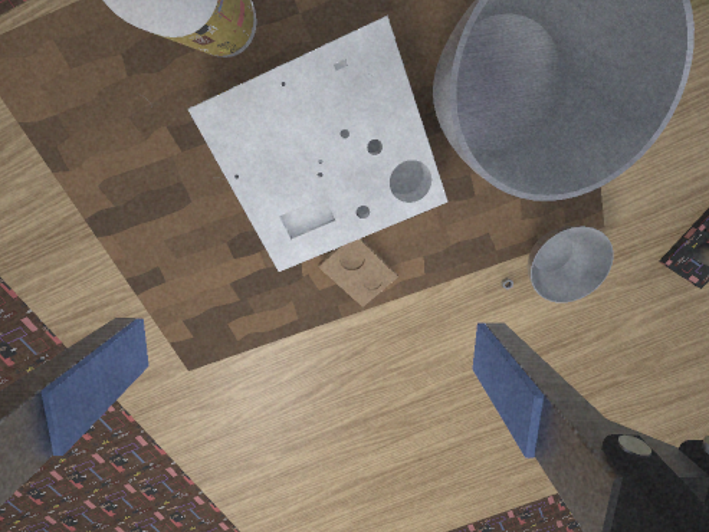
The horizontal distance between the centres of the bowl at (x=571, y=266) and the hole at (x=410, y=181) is 0.22 m.
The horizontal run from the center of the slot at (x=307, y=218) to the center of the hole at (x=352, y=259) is 0.08 m.
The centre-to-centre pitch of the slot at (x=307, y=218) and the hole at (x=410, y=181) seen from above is 0.11 m.
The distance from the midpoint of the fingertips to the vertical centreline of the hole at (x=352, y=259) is 0.11 m.
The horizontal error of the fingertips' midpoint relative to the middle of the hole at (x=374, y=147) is 0.06 m.
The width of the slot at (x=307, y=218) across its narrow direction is 0.03 m.
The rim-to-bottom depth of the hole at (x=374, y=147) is 0.02 m.
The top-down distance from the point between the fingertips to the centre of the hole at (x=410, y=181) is 0.09 m.
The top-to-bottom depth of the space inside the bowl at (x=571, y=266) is 0.04 m.
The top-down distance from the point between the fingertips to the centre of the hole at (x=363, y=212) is 0.05 m.
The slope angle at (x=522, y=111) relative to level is 0 degrees.
